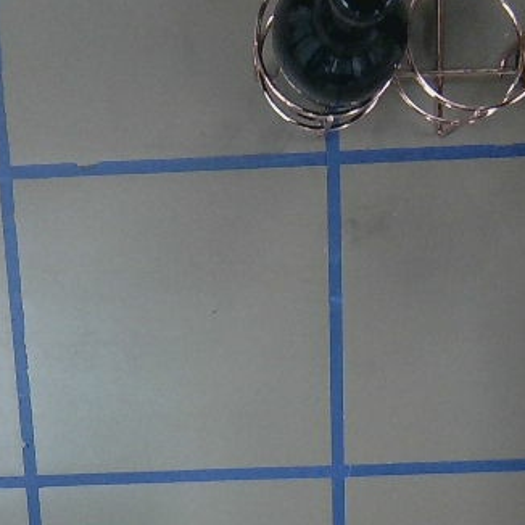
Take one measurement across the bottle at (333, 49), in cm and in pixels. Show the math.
Real span ~ 6.7 cm
Edge pixels: (274, 49), (403, 49)
Apparent span = 403 - 274 = 129 px
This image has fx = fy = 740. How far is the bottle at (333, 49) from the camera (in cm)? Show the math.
Depth = focal length * real span / apparent span = 740 * 6.7 / 129 = 38.4 cm
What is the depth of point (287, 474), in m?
0.589
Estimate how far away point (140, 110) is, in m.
0.543
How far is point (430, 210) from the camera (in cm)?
55.1
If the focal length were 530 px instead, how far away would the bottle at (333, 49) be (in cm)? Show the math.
Depth = focal length * real span / apparent span = 530 * 6.7 / 129 = 27.5 cm
